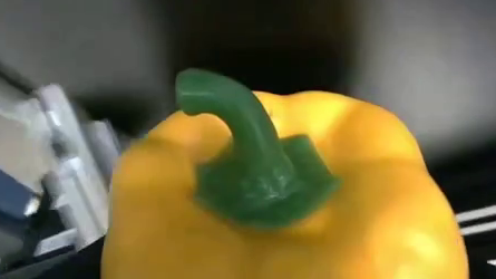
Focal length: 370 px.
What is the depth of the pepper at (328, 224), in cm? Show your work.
Actual size: about 6.5 cm
Edges: (109, 224), (456, 224)
Size in the image = 456 - 109 = 347 px
Depth = focal length * actual size / size in the image = 370 * 6.5 / 347 = 6.9 cm
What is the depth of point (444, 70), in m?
0.10
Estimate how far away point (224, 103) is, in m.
0.07
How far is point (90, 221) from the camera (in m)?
0.12
